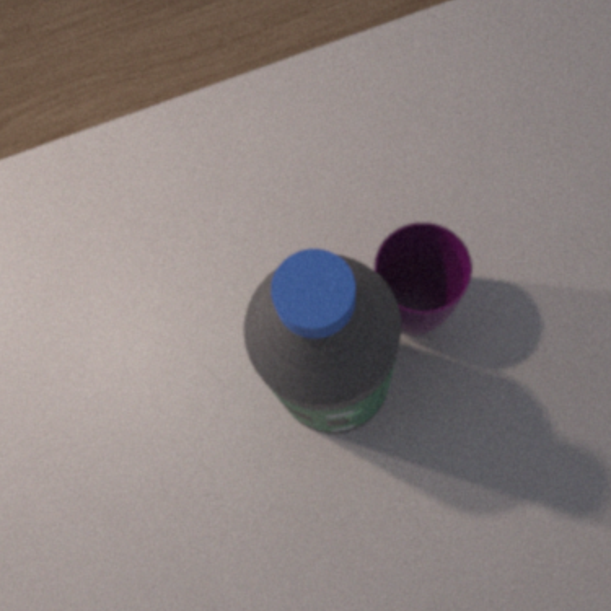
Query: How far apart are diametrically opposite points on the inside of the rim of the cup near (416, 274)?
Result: around 4.9 centimeters
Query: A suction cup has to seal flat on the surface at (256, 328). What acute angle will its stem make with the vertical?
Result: around 57 degrees
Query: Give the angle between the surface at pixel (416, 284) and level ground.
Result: around 1 degree
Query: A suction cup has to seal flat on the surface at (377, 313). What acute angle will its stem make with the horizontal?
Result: around 33 degrees
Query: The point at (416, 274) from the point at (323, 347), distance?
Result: around 16.8 centimeters
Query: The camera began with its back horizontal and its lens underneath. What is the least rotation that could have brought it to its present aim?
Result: around 19 degrees
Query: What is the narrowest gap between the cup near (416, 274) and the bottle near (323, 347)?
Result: around 0.8 centimeters
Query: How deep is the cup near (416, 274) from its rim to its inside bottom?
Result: around 6.1 centimeters
